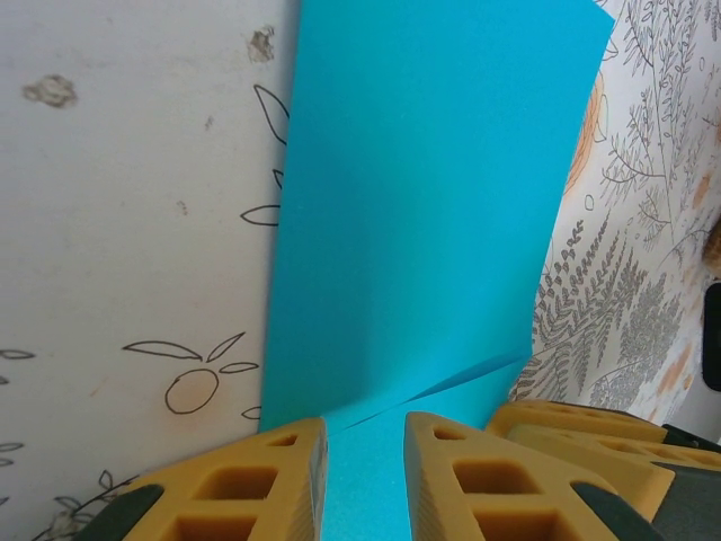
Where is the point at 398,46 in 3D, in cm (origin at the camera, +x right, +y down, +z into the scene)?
(0.7, -3.8, 7.5)

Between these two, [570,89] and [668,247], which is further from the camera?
[668,247]

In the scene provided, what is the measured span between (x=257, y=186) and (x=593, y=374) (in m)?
0.207

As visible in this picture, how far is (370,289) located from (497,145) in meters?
0.046

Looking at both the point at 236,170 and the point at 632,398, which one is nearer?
the point at 236,170

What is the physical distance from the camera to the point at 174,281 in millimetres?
63

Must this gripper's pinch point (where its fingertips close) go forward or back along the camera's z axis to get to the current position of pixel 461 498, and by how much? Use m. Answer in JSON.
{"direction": "back", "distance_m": 0.034}

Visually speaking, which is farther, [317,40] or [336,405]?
[336,405]

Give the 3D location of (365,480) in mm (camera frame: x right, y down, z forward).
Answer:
(2, 52, 110)

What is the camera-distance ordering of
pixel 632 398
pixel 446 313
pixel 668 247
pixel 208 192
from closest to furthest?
pixel 208 192
pixel 446 313
pixel 668 247
pixel 632 398

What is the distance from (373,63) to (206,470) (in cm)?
7.1

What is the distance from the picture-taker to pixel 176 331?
2.58 inches

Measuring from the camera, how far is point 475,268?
11.3 cm

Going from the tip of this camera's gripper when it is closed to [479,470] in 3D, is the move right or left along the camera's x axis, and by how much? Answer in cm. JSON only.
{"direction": "right", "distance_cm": 1.8}

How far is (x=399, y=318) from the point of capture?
0.099 meters

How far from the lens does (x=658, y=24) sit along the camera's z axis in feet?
0.454

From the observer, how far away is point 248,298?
0.072 m

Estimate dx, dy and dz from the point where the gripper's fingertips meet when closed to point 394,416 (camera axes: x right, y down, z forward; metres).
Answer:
(0.008, 0.001, 0.016)

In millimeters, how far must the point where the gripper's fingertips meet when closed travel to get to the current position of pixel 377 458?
21

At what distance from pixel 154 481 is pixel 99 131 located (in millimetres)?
50

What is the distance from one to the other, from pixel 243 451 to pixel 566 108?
0.113 metres

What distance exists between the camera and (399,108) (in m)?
0.079

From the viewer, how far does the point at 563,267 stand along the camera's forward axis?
0.492ft

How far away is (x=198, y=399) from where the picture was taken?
72 mm

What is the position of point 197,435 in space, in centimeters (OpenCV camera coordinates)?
(-2.6, 2.8, 7.4)

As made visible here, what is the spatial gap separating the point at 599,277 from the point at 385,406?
0.119 meters

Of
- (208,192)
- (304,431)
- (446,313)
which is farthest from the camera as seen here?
(446,313)
